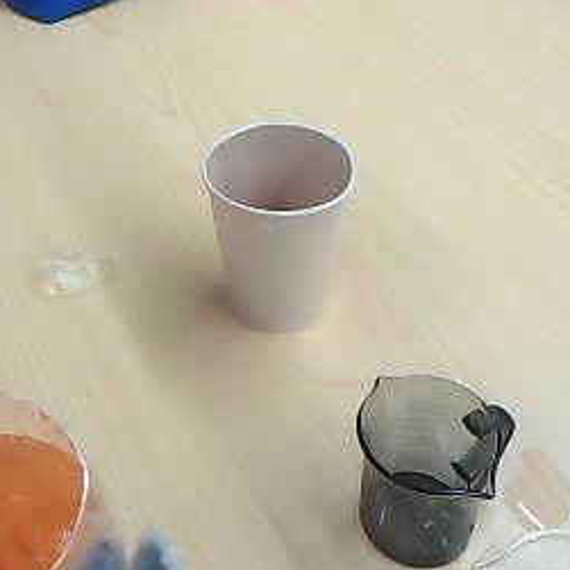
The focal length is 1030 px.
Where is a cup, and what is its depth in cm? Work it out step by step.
Position in the image: (275, 178)
Edge pixels: (278, 123), (278, 330)
Apparent size = 330 - 123 = 207 px
Real size: about 10.9 cm
Distance = focal length * real size / apparent size = 1030 * 10.9 / 207 = 54.2 cm
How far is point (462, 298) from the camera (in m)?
0.568
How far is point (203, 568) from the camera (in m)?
0.446
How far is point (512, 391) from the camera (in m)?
0.518
